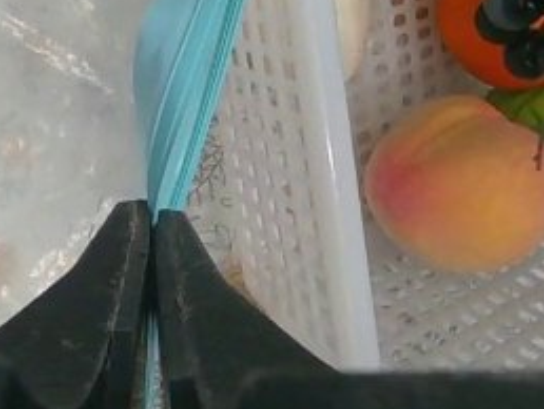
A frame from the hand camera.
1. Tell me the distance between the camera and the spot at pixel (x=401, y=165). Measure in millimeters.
350
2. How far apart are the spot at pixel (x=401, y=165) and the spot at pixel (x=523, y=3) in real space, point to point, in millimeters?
106
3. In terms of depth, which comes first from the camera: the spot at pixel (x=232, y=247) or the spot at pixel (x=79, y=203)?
spot at pixel (x=79, y=203)
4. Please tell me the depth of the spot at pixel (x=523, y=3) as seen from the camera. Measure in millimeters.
257
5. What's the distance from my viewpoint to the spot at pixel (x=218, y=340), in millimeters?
88
